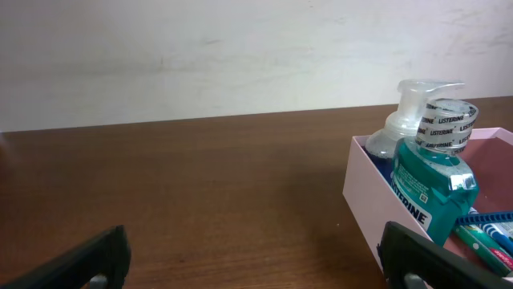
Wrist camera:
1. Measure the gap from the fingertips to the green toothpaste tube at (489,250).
30.1 centimeters
